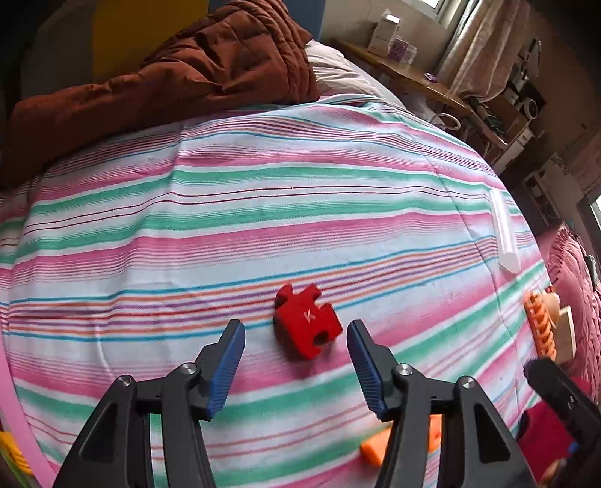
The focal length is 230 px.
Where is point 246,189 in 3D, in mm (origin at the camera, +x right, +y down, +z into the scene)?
(-40, -61, 183)

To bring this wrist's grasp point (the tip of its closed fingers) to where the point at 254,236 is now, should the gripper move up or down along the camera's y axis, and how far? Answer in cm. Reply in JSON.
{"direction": "up", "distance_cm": 5.4}

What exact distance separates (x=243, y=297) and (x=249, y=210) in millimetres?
70

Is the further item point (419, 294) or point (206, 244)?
point (419, 294)

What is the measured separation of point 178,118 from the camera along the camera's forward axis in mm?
201

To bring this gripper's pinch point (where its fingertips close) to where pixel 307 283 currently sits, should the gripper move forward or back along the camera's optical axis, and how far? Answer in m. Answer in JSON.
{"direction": "forward", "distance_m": 0.030}

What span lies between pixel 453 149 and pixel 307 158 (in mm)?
349

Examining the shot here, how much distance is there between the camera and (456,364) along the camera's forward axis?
0.15 metres

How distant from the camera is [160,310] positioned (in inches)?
5.04

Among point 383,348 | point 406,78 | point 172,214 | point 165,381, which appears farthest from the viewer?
point 406,78

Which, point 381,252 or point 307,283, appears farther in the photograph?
point 381,252

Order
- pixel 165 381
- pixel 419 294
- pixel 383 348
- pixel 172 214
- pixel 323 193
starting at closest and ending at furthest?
pixel 165 381, pixel 383 348, pixel 172 214, pixel 419 294, pixel 323 193

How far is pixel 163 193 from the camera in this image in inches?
6.29

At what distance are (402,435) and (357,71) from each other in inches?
27.94

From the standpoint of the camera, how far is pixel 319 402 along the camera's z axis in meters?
0.13

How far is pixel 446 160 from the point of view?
0.30 m

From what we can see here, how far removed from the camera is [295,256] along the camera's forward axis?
0.17m

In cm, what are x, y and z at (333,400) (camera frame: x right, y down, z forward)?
(2.4, 8.8, 12.8)

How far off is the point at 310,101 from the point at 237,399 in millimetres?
368

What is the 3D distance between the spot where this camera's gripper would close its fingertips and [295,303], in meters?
0.01

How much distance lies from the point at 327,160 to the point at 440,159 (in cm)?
22.4

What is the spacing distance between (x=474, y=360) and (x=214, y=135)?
33.7cm

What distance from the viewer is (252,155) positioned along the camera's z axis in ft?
0.66

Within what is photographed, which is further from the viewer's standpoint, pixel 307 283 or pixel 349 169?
pixel 349 169

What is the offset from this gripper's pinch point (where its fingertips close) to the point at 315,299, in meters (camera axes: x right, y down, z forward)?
(0.013, -0.011, 0.015)

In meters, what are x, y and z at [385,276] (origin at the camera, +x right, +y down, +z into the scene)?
(0.072, 0.012, 0.176)

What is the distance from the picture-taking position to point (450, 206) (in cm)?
24.5
